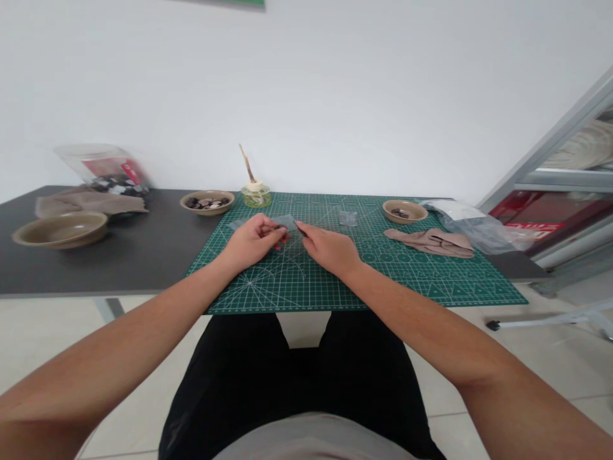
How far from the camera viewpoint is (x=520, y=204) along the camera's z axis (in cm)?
130.4

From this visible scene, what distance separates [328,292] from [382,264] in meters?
0.129

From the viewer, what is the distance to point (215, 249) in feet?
1.352

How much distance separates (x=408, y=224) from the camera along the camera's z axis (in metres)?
0.496

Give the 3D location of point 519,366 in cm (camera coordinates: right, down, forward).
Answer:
(24.0, 20.5, 19.8)

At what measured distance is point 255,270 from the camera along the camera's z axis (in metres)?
0.368

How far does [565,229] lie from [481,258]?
1258 millimetres

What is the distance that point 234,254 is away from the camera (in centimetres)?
32.2

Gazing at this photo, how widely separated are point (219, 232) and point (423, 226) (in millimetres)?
492

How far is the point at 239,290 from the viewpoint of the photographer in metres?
0.336

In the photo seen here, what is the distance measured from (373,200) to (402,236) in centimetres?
21.4

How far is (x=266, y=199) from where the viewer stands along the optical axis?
561mm

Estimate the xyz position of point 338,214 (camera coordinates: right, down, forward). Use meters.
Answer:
(0.086, -0.056, 0.525)

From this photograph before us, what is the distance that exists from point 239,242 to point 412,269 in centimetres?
32.2

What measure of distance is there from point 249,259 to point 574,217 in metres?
1.755

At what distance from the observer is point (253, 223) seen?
34.2 cm

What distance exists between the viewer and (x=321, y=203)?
573 millimetres

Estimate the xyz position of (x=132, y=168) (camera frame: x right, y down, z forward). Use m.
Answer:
(-0.433, -0.207, 0.553)
